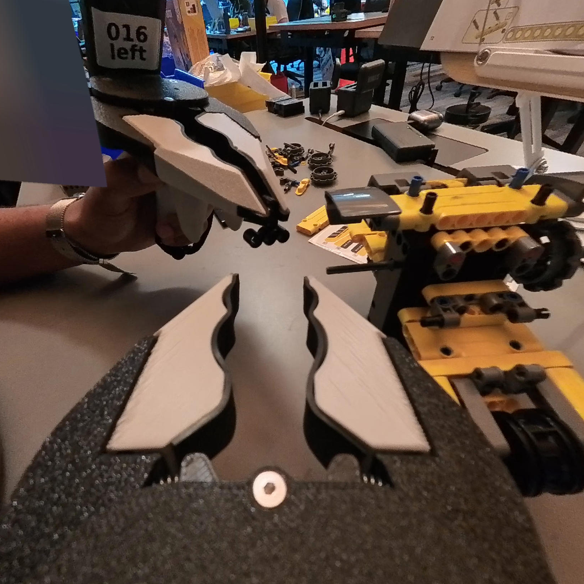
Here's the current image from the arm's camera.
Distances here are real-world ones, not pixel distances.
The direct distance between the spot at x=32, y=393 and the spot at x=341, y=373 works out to 25.2 cm.
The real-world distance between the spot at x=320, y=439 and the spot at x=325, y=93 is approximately 76.7 cm.
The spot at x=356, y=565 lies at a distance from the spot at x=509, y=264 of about 13.8 cm.
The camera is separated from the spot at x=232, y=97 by 76.1 cm.
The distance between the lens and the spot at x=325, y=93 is 67.1 cm.
